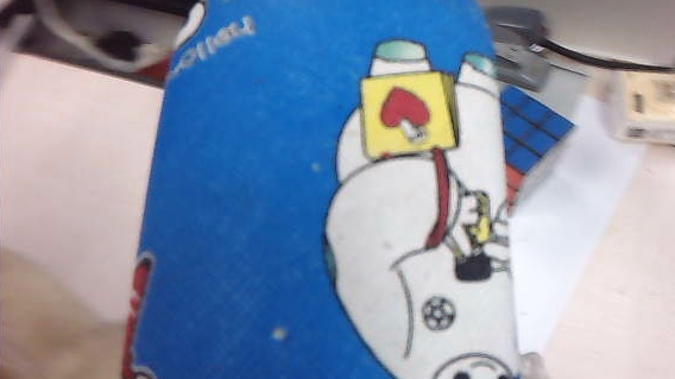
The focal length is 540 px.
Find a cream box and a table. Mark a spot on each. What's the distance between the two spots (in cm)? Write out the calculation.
Cream box: at (667, 107), depth ~ 42.5 cm
Table: at (661, 298), depth ~ 36.7 cm
Gap across the image ~ 14.1 cm
Depth gap = 42.5 - 36.7 = 5.8 cm
Straight-line distance = sqrt(gap across the image**2 + depth gap**2) = sqrt(14.1**2 + 5.8**2) = 15.2 cm
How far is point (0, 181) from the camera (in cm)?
41.9
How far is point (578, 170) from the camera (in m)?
0.427
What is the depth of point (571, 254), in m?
0.385
